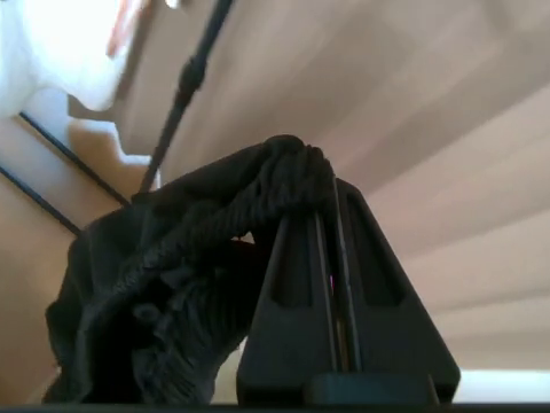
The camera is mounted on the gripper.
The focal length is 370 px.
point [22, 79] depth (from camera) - 83.7 cm
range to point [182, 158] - 117.5 cm
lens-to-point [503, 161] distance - 57.4 cm
